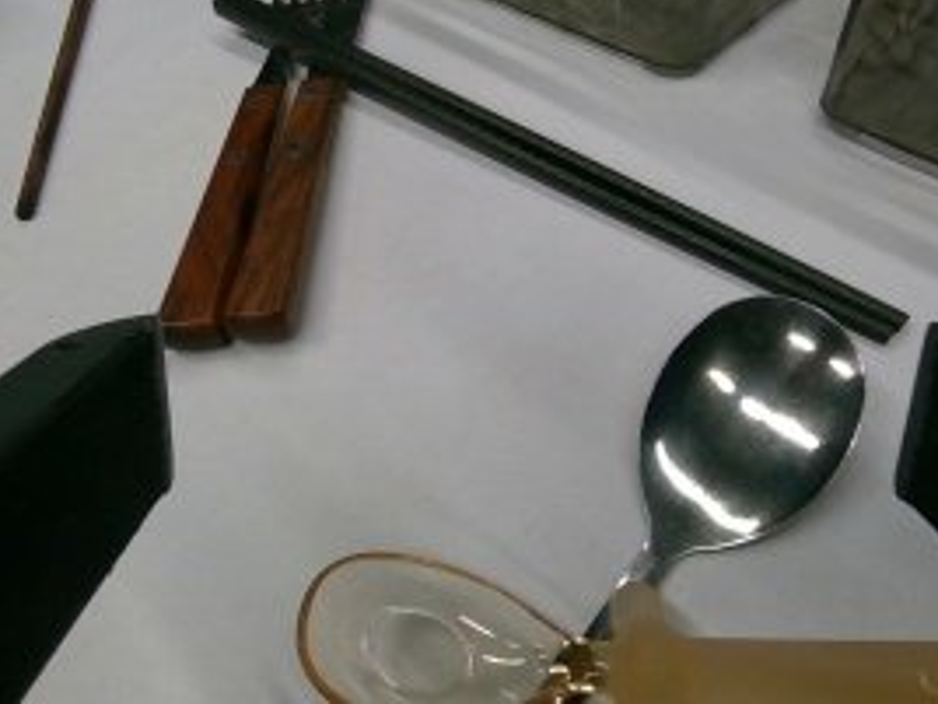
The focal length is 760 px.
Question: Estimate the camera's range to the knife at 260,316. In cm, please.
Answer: 17.1 cm.

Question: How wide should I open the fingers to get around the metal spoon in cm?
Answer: 3.5 cm.

